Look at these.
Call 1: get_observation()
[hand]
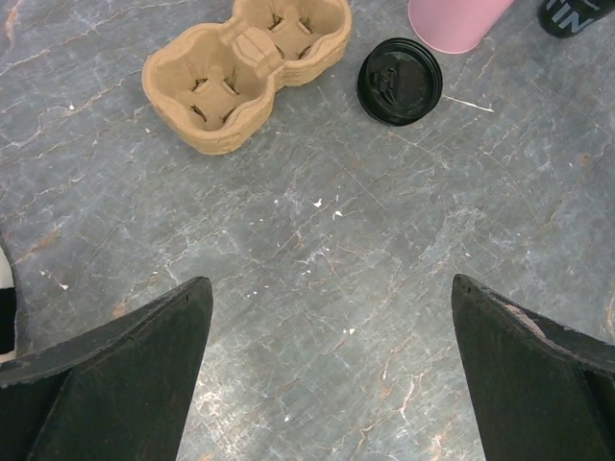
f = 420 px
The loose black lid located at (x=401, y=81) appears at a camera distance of 46.4 cm.
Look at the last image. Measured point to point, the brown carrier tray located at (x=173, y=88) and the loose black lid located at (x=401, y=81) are 24.4 cm apart.
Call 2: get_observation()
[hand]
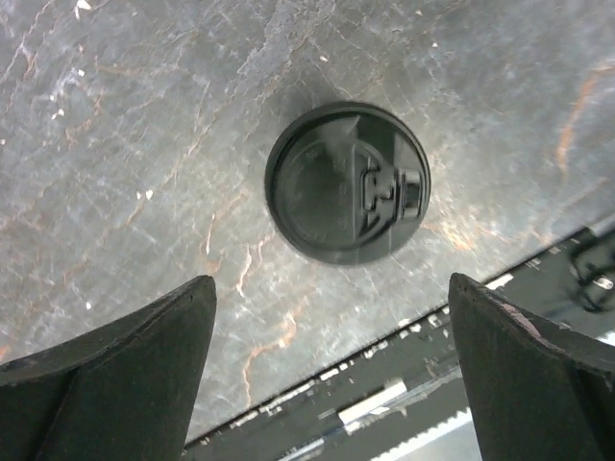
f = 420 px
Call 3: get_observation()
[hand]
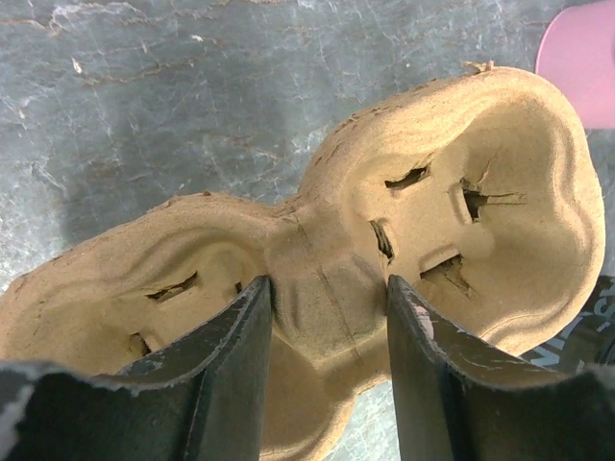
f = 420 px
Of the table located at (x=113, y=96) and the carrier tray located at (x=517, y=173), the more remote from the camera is the table.
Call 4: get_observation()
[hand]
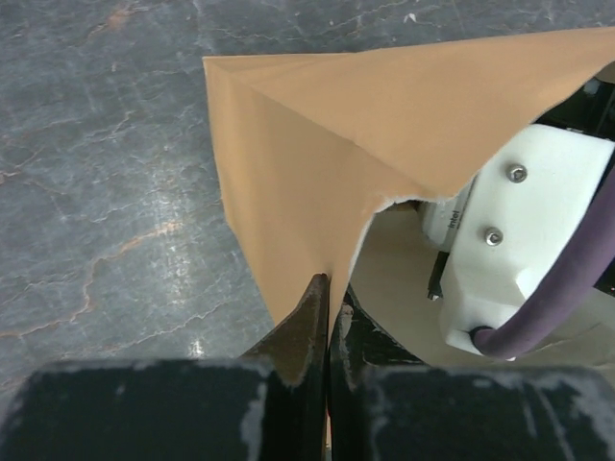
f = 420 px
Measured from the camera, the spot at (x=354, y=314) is 10.4 cm away.
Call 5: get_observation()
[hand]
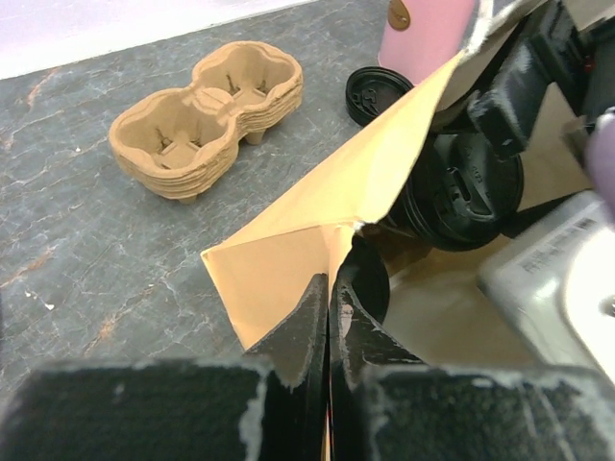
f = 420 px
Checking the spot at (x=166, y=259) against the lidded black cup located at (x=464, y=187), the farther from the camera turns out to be the spot at (x=166, y=259).
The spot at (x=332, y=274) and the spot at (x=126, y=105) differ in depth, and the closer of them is the spot at (x=332, y=274).
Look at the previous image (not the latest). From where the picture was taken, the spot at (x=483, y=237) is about 12.4 cm away.
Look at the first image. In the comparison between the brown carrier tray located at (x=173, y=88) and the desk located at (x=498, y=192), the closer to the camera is the brown carrier tray.
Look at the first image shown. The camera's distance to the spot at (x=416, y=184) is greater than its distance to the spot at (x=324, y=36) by 6.8 cm.
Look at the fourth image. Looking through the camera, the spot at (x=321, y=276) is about 14.1 cm away.
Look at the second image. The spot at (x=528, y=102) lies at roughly 30.4 cm from the camera.
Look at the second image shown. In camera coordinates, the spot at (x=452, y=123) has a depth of 30.8 cm.
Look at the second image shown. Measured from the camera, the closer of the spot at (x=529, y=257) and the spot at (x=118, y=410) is the spot at (x=118, y=410).
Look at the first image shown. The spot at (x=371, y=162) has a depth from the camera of 47.7 cm.
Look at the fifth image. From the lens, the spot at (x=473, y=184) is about 23.9 cm away.
